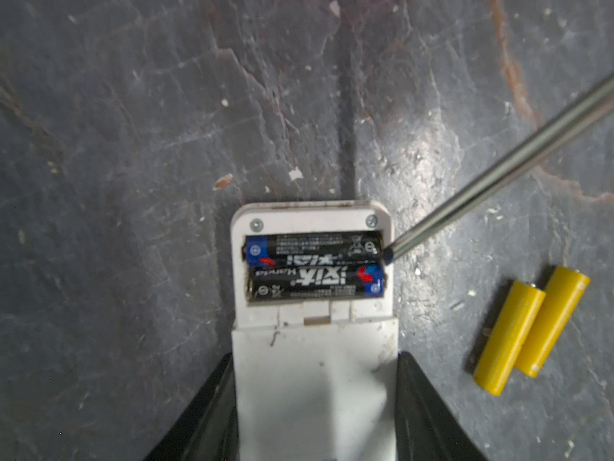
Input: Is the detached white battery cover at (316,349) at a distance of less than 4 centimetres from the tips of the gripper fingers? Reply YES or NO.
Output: YES.
